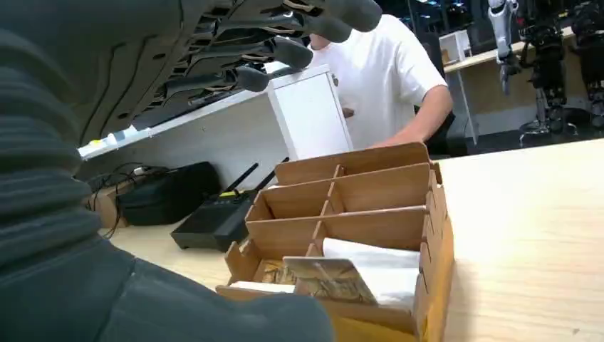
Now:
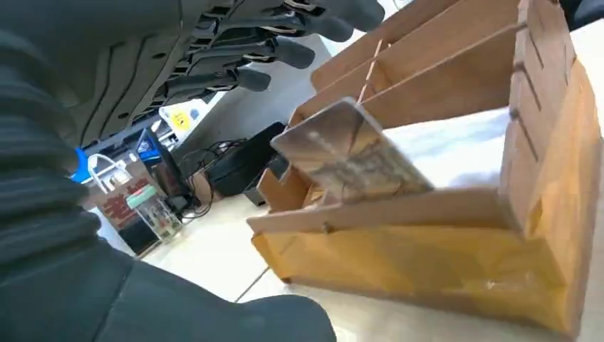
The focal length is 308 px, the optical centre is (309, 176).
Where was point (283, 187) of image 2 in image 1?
[243, 258]
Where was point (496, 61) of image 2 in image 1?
[411, 222]
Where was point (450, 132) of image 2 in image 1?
[381, 257]
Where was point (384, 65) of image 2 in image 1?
[339, 185]
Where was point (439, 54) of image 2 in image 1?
[377, 193]
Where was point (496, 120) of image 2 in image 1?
[406, 257]
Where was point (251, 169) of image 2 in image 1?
[175, 207]
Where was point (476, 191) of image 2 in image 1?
[400, 312]
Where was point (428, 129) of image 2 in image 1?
[368, 250]
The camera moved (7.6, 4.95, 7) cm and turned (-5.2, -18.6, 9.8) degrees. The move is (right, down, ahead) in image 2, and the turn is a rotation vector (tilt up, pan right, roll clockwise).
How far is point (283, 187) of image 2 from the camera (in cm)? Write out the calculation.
Match in image 1: (243, 258)
Lens distortion: small
With the camera's turn undone = (243, 258) rotated by (5.2, 18.6, -9.8) degrees = (356, 229)
Disparity in x = 356 - 283 = 73 px
Pixels from centre = 356 - 309 = 47 px
Depth = (focal length × move right - pixels from centre × move ahead) / disparity = (308 × 7.6 - 47 × 7) / 73 = (2340.8 - 329) / 73 = 2011.8 / 73 = 27.6 cm
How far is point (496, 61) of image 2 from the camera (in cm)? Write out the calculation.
Match in image 1: (411, 222)
Lens distortion: small
With the camera's turn undone = (411, 222) rotated by (5.2, 18.6, -9.8) degrees = (544, 169)
Disparity in y = 169 - 61 = 108 px
Pixels from centre = 169 - 176 = -7 px
Depth = (focal length × move down - pixels from centre × move ahead) / disparity = (308 × 4.95 - (-7) × 7) / 108 = (1524.6 - (-49)) / 108 = 1573.6 / 108 = 14.6 cm
